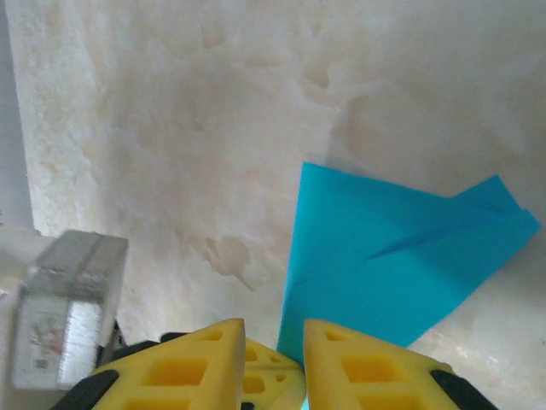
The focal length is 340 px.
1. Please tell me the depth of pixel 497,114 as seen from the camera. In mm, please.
95
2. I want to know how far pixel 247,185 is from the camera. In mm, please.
173
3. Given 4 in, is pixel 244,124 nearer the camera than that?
No.
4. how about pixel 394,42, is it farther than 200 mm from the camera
No.
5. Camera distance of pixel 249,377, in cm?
14.9
